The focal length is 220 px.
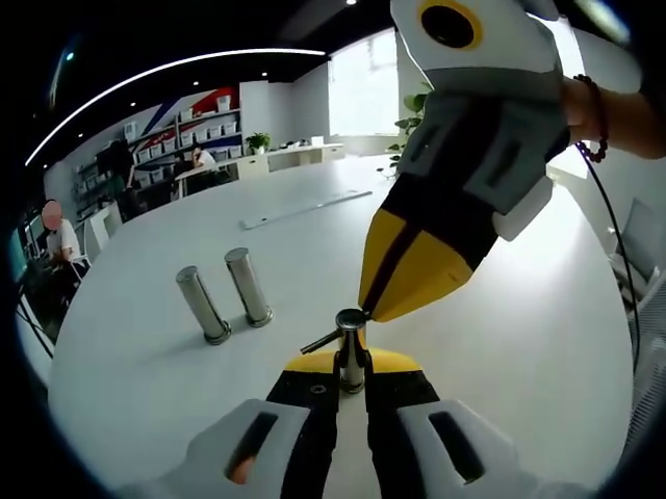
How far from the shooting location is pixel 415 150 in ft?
0.33

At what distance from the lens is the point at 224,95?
3531 mm

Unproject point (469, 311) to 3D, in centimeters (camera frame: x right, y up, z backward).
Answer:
(11.0, -5.2, -17.1)

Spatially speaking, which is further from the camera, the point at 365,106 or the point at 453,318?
the point at 365,106

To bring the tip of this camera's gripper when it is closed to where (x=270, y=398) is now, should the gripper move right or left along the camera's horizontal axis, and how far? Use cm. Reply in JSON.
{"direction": "left", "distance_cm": 3.1}

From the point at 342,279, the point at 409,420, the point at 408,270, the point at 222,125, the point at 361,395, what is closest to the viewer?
the point at 409,420

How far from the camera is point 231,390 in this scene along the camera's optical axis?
113 mm

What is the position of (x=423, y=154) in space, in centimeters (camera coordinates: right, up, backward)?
(3.7, 4.8, -9.5)

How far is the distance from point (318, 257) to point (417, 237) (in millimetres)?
186

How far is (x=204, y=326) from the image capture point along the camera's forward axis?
140mm

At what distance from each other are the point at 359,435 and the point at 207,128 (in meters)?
5.43

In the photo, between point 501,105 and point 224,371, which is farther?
point 224,371

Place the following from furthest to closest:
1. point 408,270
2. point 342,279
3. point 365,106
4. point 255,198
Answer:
point 365,106, point 255,198, point 342,279, point 408,270

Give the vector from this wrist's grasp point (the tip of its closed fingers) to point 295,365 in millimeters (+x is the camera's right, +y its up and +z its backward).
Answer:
(-25, 11, 33)

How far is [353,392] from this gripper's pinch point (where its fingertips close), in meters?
0.03

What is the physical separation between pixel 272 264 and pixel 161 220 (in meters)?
0.49

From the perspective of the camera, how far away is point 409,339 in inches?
6.03

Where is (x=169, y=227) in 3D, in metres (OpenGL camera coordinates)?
(-0.430, 0.062, -0.402)

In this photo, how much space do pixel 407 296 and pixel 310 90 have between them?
5.32 metres

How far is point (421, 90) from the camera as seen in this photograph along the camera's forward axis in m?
2.08

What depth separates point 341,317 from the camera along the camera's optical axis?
0.324 feet

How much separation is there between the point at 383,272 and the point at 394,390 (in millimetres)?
50

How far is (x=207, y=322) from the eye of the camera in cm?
14.0

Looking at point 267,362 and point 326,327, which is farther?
point 326,327

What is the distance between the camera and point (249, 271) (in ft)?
0.49

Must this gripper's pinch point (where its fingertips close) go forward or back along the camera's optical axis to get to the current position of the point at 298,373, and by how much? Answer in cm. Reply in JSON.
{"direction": "back", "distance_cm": 3.8}

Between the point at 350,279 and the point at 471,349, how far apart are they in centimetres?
13.4
